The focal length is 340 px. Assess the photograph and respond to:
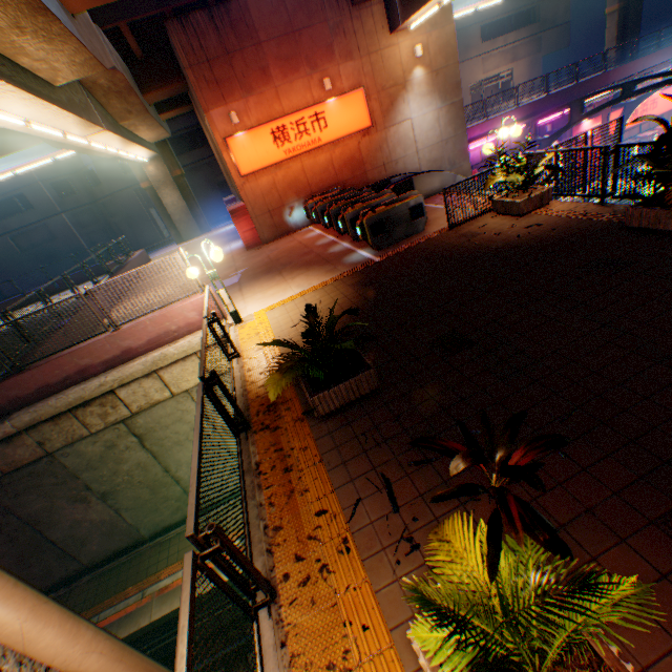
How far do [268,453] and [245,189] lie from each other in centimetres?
1414

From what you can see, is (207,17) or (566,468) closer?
(566,468)

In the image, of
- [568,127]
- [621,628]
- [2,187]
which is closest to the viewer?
[621,628]

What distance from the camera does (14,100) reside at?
732cm

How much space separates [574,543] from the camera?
2.78m

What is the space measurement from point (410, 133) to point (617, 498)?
18188 mm

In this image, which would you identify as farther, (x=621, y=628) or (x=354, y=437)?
(x=354, y=437)

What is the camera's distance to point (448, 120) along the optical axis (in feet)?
56.6

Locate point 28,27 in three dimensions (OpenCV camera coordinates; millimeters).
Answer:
(-5752, -5772, 6293)

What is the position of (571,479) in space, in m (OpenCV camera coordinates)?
(2.24, 1.36, 3.20)

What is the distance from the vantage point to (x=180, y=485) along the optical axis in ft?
36.9

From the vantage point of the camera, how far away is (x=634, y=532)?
271 centimetres

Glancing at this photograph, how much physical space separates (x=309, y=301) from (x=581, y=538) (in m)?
7.15

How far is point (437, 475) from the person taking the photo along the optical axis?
3668 millimetres

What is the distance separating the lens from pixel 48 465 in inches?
377

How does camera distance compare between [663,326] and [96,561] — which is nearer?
[663,326]

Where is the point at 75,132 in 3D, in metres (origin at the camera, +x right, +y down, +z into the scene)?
(-8.80, -6.85, 11.34)

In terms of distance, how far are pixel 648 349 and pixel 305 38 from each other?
664 inches

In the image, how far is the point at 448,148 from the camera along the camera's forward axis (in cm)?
1783

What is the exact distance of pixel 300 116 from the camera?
14961 millimetres

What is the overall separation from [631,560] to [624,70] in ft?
114

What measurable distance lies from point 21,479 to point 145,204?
33.5m

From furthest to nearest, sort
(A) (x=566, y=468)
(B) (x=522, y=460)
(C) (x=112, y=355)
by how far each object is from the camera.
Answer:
(C) (x=112, y=355), (A) (x=566, y=468), (B) (x=522, y=460)
